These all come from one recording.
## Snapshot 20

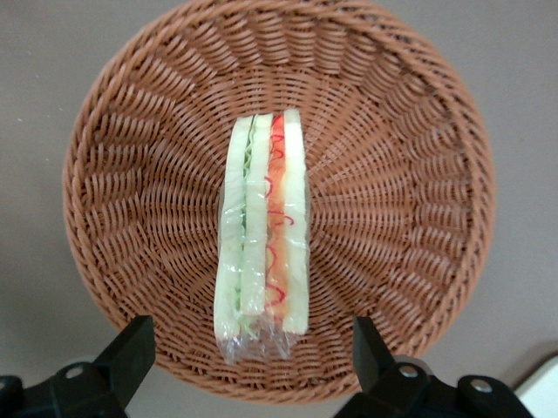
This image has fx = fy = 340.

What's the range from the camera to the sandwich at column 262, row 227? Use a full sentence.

In this image, the depth of the sandwich at column 262, row 227 is roughly 0.182 m.

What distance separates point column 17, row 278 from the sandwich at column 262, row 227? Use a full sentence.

The Euclidean distance from point column 17, row 278 to the sandwich at column 262, row 227 measures 0.264 m.

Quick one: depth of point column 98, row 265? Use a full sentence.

Point column 98, row 265 has a depth from the camera of 0.247 m.

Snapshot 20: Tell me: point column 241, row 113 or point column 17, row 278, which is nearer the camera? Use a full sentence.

Looking at point column 241, row 113 and point column 17, row 278, the camera sits closer to point column 241, row 113.

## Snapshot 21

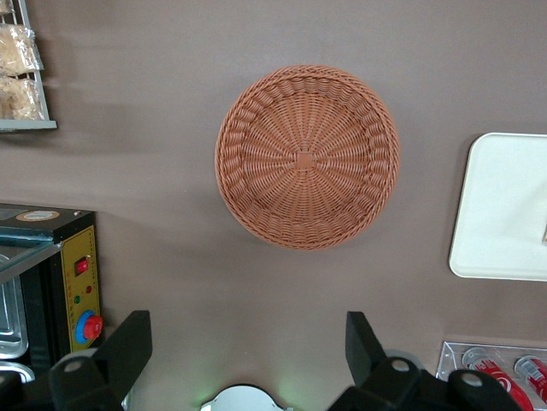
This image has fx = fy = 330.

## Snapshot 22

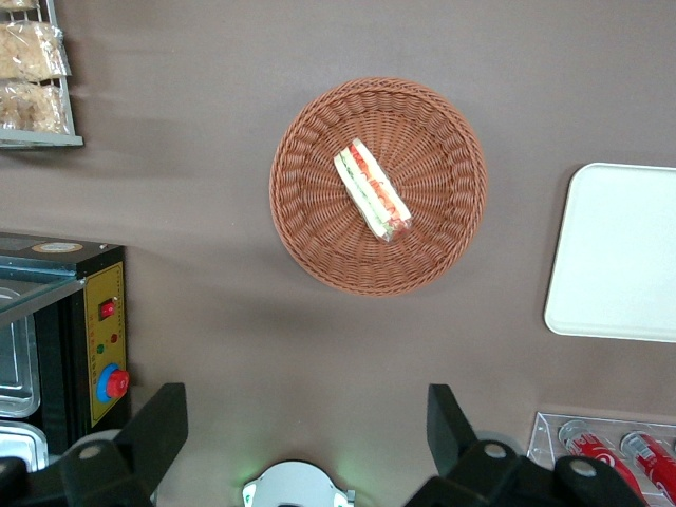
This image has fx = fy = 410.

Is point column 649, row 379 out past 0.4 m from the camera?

Yep.

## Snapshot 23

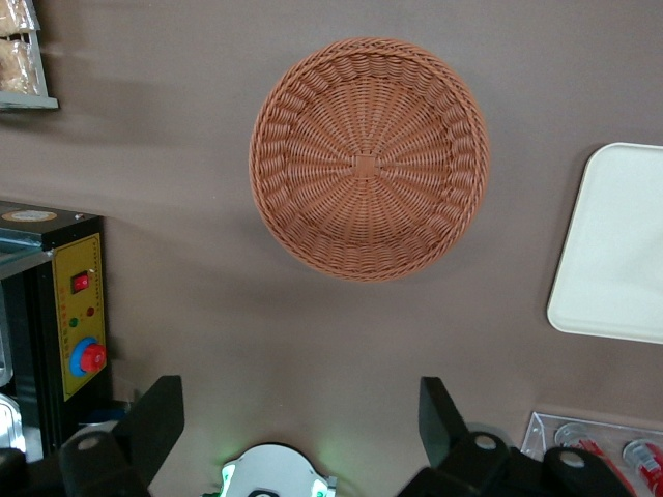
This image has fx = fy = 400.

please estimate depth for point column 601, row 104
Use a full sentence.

The camera depth at point column 601, row 104 is 0.494 m.

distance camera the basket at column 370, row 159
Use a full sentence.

The basket at column 370, row 159 appears at a camera distance of 0.528 m.

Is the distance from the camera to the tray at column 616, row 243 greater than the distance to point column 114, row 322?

Nope.

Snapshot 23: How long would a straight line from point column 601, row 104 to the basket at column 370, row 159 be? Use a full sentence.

Between point column 601, row 104 and the basket at column 370, row 159, the distance is 0.292 m.

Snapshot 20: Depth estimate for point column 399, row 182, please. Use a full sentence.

The camera sees point column 399, row 182 at a depth of 0.261 m.

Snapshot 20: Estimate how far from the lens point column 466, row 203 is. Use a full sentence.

From where the picture was taken, point column 466, row 203 is about 0.225 m away.

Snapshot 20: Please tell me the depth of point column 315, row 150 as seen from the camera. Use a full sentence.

Seen from the camera, point column 315, row 150 lies at a depth of 0.260 m.

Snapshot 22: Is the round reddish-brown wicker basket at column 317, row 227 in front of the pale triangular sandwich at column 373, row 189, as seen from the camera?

Nope.

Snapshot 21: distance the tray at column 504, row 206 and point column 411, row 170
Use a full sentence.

The actual distance between the tray at column 504, row 206 and point column 411, row 170 is close to 0.182 m.

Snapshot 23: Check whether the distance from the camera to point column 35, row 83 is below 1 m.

Yep.

